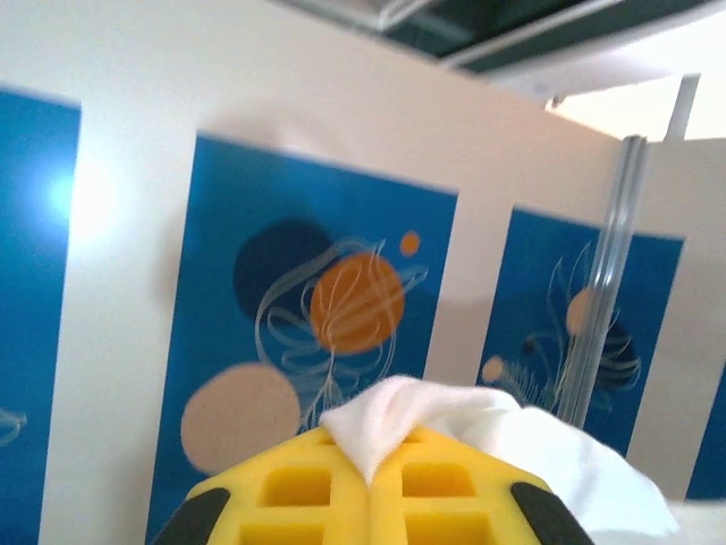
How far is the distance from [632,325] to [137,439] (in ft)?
2.892

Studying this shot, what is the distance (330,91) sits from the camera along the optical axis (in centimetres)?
61.5

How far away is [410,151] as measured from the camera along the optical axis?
27.02 inches

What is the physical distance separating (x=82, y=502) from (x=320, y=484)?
0.665 meters

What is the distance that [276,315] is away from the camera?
0.639 meters

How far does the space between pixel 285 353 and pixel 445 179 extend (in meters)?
0.372

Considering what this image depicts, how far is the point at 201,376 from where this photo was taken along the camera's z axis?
608 millimetres

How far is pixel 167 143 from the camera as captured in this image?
53.8cm

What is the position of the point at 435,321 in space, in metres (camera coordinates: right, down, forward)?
(0.122, 0.086, 0.767)

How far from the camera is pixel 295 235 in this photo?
0.631 meters

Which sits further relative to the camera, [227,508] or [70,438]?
[70,438]

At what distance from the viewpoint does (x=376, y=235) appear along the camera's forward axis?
686 mm

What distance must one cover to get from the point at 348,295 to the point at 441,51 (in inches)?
99.72

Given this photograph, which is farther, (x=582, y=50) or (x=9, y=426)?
(x=582, y=50)

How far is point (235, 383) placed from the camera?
0.631 metres

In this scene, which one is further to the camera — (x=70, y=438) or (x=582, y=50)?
(x=582, y=50)

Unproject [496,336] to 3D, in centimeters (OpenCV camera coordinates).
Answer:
(24.9, 12.1, 83.6)
